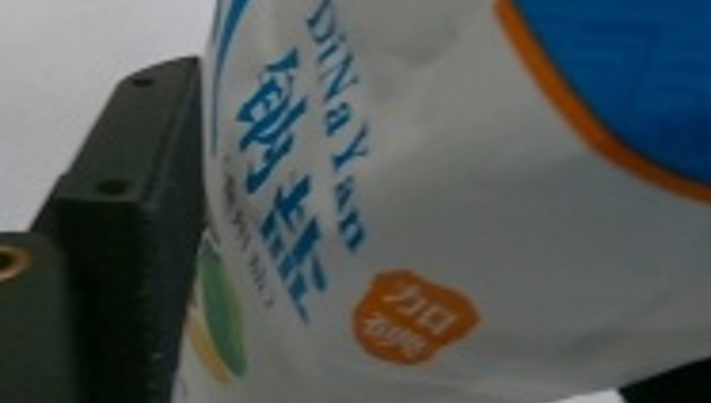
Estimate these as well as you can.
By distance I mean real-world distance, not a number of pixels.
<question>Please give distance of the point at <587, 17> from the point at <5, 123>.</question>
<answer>18.3 cm</answer>
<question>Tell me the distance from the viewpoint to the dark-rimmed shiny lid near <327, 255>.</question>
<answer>not in this picture</answer>
